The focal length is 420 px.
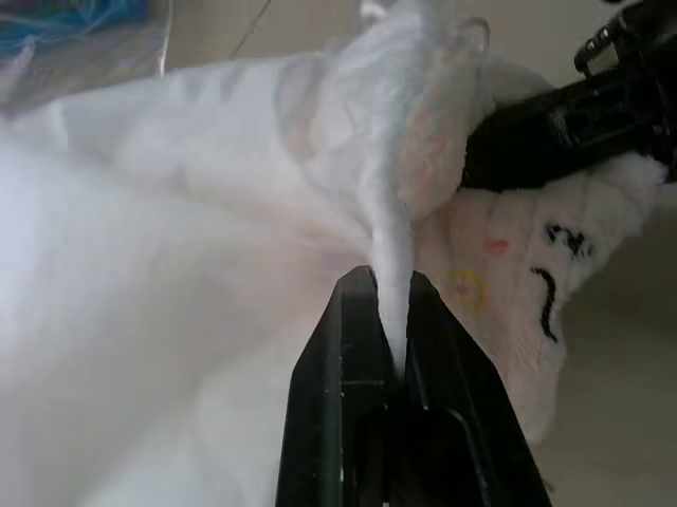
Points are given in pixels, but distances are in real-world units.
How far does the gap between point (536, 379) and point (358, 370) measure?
0.09 m

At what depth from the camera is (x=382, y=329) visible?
0.218 ft

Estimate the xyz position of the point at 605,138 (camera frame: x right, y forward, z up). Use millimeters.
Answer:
(82, 128, 36)

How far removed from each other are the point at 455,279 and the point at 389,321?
0.07 meters

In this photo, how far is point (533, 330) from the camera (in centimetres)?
12.7

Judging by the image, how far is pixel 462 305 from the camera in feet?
0.44

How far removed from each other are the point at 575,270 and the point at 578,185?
0.03 meters

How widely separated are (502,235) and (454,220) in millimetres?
16

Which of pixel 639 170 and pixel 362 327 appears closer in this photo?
pixel 362 327

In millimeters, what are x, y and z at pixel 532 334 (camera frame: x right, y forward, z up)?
(58, 127, -24)

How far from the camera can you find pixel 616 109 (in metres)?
0.13

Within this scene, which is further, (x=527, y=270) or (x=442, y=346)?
(x=527, y=270)

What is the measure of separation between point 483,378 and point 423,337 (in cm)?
1.1

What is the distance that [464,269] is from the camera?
0.443 feet

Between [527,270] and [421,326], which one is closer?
[421,326]

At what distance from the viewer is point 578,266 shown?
0.13 m

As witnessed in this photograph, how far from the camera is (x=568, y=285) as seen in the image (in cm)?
13.1

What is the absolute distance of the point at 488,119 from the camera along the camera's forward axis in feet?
0.43

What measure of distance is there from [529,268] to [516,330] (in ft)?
0.06

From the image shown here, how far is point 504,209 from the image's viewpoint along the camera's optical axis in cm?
13.7

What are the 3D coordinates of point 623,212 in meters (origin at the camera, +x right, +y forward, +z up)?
(0.092, 0.136, 0.014)
